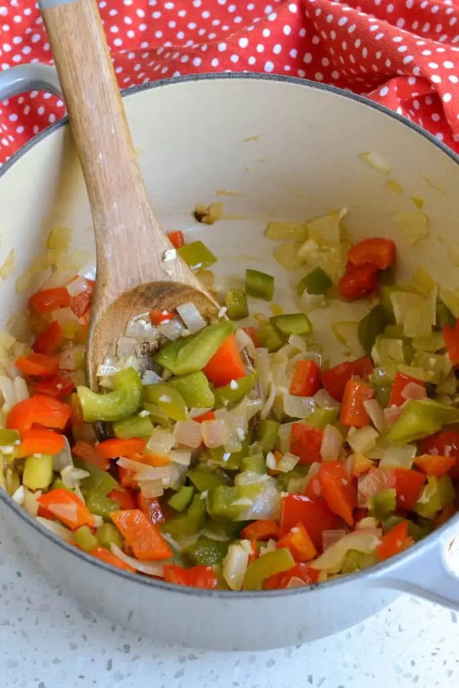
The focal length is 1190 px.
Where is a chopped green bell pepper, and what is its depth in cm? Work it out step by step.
Location: (195, 349)
Edge pixels: (163, 367), (233, 326)
Size in the image = √((233 − 163)² + (367 − 326)²) = 81 px
True size ≈ 3.6 cm
Distance from the camera = focal length × true size / size in the image = 1190 × 3.6 / 81 = 52.9 cm
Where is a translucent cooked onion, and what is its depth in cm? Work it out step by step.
Location: (343, 548)
Edge pixels: (312, 568), (376, 535)
Size in the image = √((376 − 312)² + (568 − 535)²) = 72 px
True size ≈ 2.8 cm
Distance from the camera = focal length × true size / size in the image = 1190 × 2.8 / 72 = 46.3 cm
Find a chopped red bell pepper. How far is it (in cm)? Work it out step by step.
Location: (38, 413)
Edge pixels: (7, 418), (70, 410)
Size in the image = √((70 − 7)² + (418 − 410)²) = 64 px
True size ≈ 2.8 cm
Distance from the camera = focal length × true size / size in the image = 1190 × 2.8 / 64 = 52.1 cm
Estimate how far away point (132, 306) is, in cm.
53.4
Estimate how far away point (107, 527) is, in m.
0.493
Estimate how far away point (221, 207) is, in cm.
60.1
